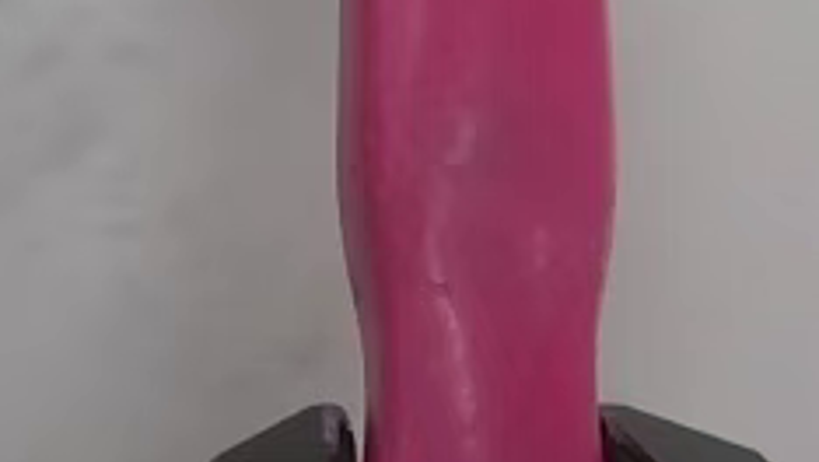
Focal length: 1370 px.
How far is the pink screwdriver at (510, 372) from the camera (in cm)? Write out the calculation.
True size: about 1.6 cm
Opposite edges: (370, 376), (593, 371)
Size in pixels = sqrt((593 - 370)^2 + (376 - 371)^2) = 223 px
Distance from the camera = focal length * true size / size in pixels = 1370 * 1.6 / 223 = 9.8 cm
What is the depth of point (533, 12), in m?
0.102
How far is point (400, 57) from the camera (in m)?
0.100
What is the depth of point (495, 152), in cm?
9.8
